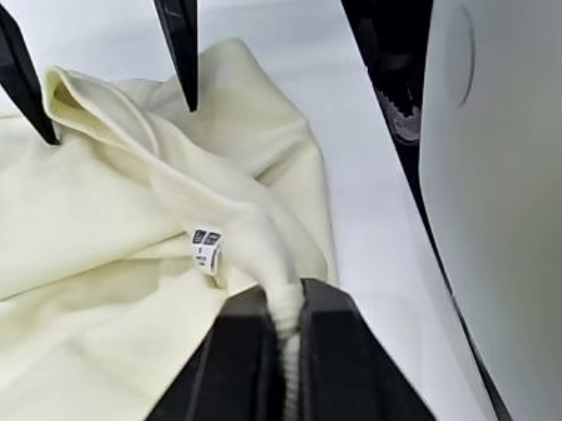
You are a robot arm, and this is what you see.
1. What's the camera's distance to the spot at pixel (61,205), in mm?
~207 mm.
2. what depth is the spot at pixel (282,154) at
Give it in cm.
~20.7 cm.
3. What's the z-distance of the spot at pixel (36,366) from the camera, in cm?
~15.1 cm.
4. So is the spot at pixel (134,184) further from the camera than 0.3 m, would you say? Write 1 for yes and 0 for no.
0
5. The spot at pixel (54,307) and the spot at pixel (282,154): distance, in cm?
~11.0 cm.
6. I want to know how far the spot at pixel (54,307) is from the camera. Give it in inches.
~6.6 in.
